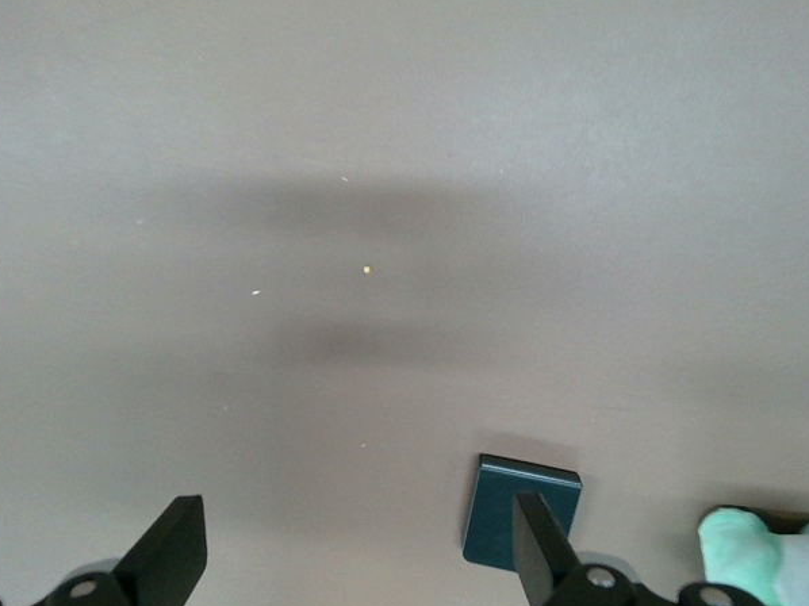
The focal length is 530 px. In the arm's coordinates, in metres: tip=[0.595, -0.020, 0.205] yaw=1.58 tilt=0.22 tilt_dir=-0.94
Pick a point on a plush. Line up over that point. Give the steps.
Plush: pixel (777, 567)
Where the gripper would land: (429, 327)
Gap right in the image ≈ 0.209 m
Gap up in the image ≈ -0.121 m
Image right, in the arm's axes = (cos(yaw), sin(yaw)) = (cos(1.58), sin(1.58)) = (-0.009, 1.000)
Image up, in the arm's axes = (-sin(yaw), cos(yaw)) = (-1.000, -0.009)
Move = gap right * image right + gap up * image up = 0.209 * (-0.009, 1.000) + (-0.121) * (-1.000, -0.009) = (0.119, 0.210) m
New position = tip + move = (0.595, -0.020) + (0.119, 0.210) = (0.714, 0.190) m
Length of the move = sqrt(0.119^2 + 0.210^2) = 0.241 m
Lined up before moving (within 0.02 m)? 0.241 >= 0.02, so no
